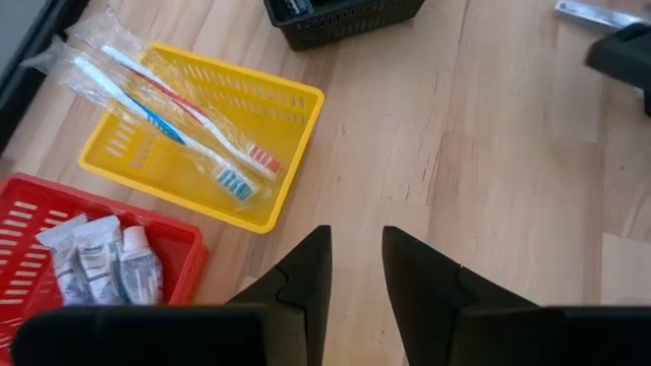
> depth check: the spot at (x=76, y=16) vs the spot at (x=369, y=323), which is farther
The spot at (x=76, y=16).
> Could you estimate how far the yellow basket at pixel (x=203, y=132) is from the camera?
Roughly 26.1 centimeters.
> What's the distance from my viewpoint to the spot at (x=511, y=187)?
Roughly 27.8 centimeters.
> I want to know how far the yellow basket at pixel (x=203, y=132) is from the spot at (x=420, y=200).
Roughly 18.5 centimeters.
